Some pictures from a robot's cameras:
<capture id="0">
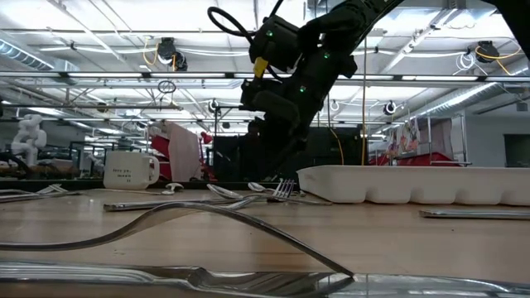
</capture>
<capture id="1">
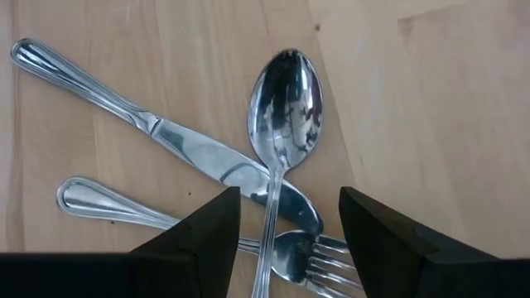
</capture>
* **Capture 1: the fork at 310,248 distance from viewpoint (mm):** 133
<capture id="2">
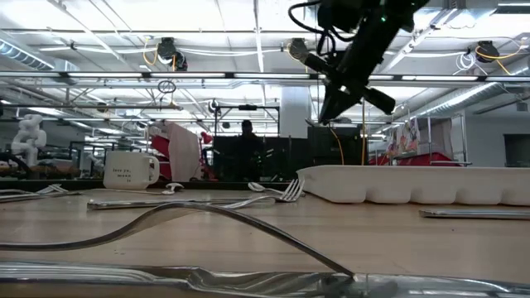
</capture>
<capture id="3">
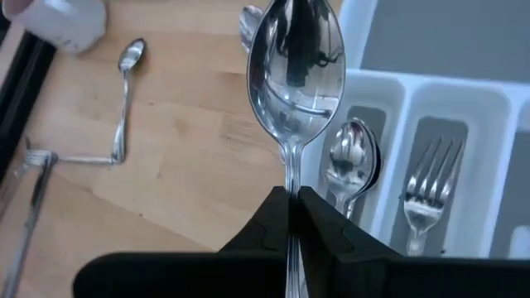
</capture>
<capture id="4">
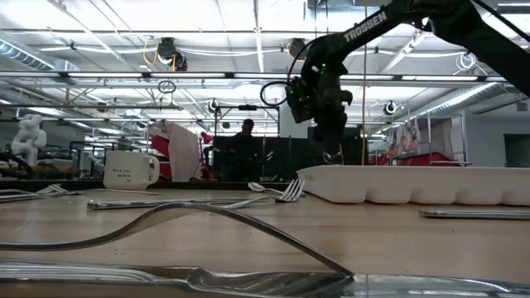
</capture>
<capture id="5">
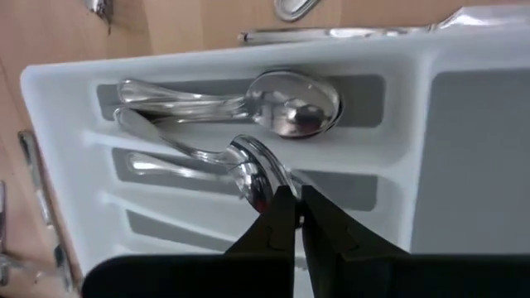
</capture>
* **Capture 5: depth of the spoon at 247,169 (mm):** 150
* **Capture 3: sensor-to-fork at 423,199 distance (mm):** 199
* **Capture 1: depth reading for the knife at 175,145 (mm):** 149
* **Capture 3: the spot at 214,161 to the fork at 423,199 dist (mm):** 199
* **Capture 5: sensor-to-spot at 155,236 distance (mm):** 259
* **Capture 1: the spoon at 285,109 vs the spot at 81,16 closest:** spoon at 285,109
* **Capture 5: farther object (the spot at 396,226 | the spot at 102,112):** spot at 102,112
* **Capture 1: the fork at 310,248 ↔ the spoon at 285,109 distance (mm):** 70
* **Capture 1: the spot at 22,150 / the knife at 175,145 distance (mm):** 97
